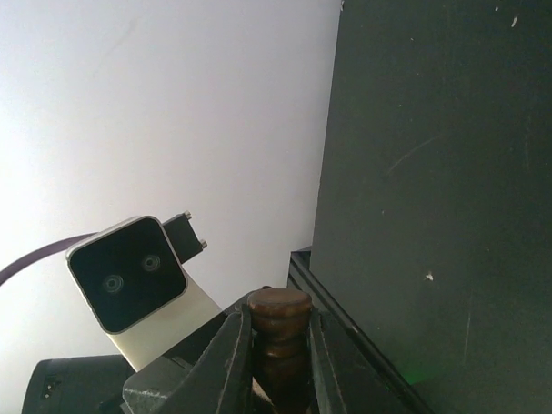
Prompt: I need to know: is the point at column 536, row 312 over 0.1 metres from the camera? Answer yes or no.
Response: yes

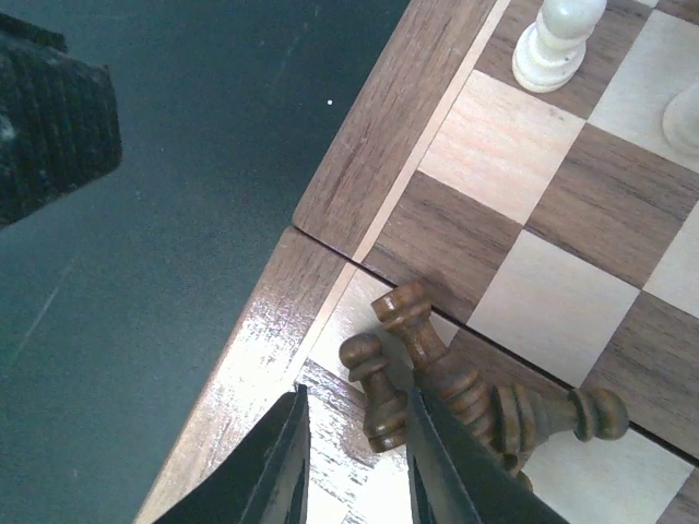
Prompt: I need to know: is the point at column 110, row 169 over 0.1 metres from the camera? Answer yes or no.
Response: no

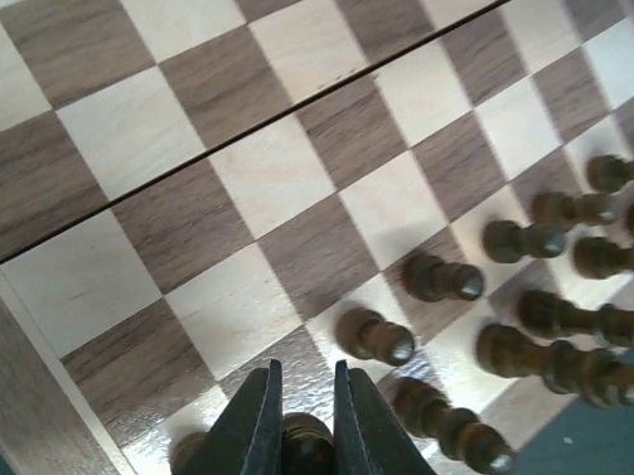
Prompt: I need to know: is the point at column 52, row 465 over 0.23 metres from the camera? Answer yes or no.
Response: no

